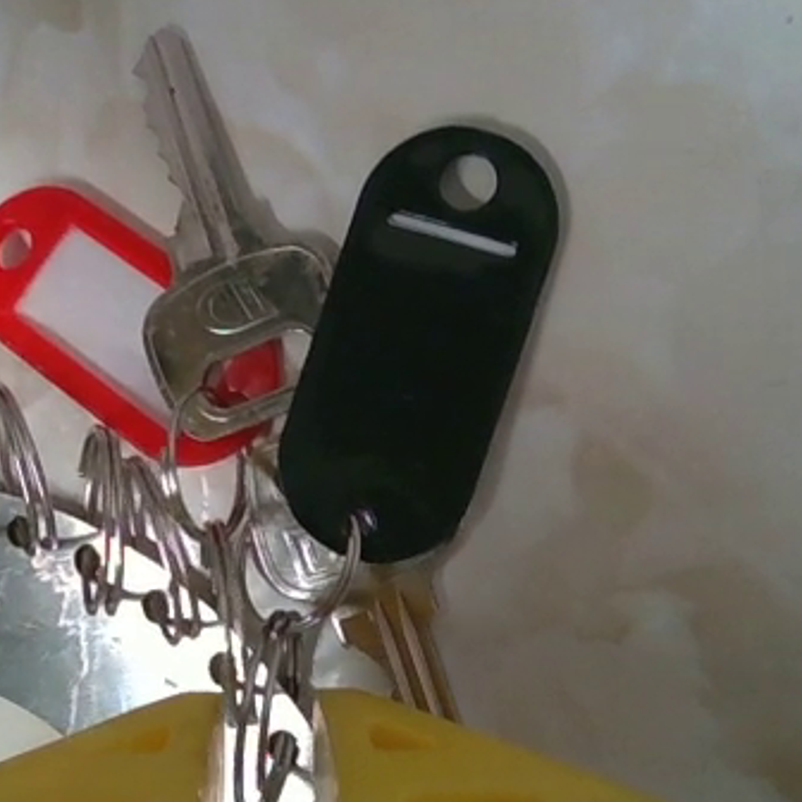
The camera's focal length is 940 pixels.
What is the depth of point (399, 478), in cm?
10.3
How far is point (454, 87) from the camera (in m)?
0.106
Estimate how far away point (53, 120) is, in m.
0.130
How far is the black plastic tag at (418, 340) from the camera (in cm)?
10.4
